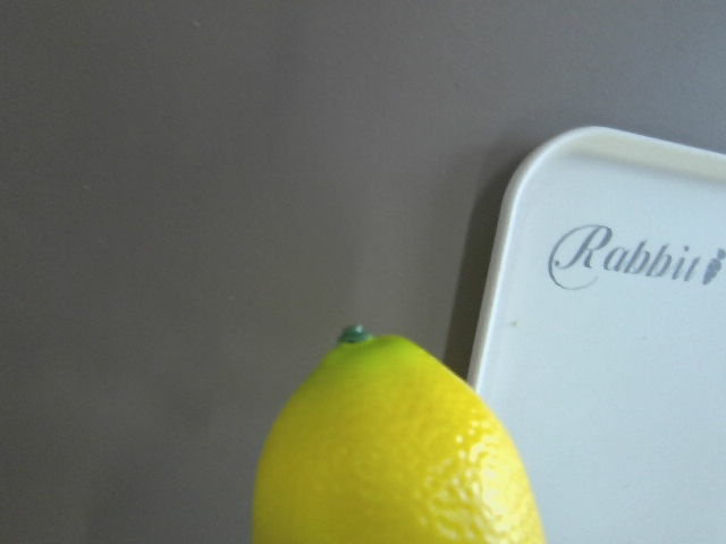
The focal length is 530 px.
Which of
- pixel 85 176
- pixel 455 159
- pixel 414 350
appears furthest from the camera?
pixel 455 159

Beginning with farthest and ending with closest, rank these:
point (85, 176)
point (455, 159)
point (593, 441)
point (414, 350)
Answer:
point (593, 441) → point (455, 159) → point (85, 176) → point (414, 350)

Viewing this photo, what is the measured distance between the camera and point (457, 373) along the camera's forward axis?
0.21 meters

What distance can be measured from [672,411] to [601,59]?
0.502ft

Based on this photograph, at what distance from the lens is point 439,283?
0.654 feet

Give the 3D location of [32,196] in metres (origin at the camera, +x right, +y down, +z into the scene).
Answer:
(-0.100, -0.024, 0.159)

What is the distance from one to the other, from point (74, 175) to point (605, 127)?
0.610ft

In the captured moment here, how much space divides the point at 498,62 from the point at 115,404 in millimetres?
180

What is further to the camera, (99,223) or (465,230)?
(465,230)

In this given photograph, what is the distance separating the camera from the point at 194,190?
0.17 metres

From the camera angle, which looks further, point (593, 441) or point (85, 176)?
point (593, 441)

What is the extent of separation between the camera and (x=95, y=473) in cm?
17.7

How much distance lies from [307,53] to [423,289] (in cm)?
9.2

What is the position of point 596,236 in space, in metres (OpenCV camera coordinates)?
(0.092, -0.015, 0.209)

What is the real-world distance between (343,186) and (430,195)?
0.108ft

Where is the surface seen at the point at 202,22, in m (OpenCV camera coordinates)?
(-0.050, -0.079, 0.165)

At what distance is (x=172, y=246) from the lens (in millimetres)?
173

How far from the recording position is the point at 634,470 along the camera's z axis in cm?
23.1

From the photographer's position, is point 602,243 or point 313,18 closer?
point 313,18

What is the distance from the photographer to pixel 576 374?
0.708ft

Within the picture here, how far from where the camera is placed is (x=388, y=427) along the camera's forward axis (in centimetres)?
9.9

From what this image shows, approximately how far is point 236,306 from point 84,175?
63 millimetres

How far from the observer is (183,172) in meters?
0.17
